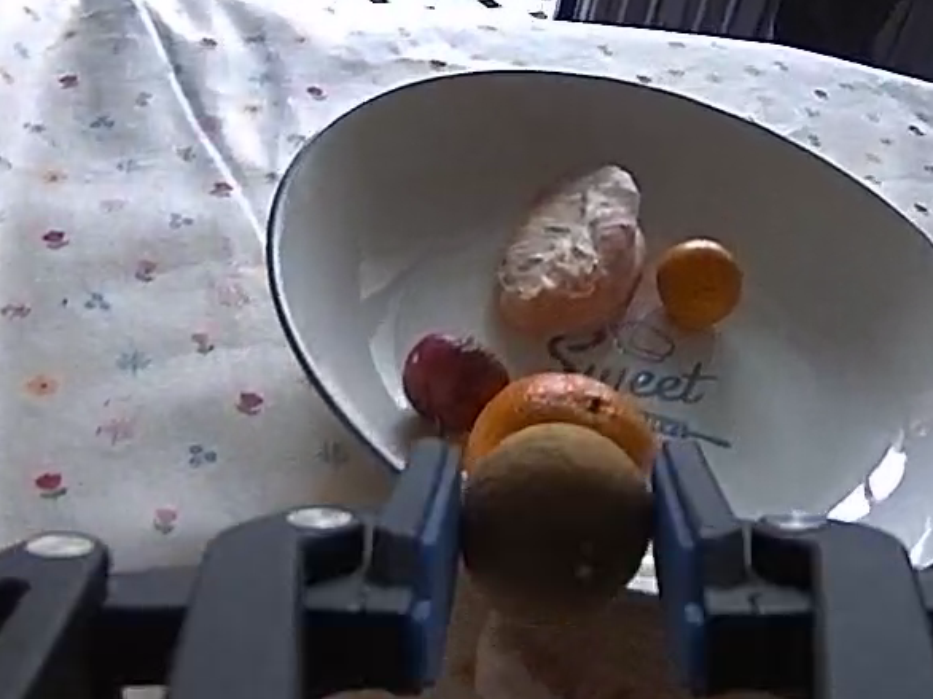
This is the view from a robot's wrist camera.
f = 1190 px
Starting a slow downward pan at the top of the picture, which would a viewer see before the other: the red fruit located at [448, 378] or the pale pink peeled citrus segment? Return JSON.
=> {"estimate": "the pale pink peeled citrus segment"}
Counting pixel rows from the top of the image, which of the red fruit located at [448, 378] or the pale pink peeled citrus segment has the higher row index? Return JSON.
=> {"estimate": "the red fruit"}
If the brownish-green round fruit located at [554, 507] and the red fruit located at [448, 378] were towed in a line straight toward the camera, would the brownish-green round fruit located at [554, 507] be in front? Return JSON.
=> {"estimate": "yes"}
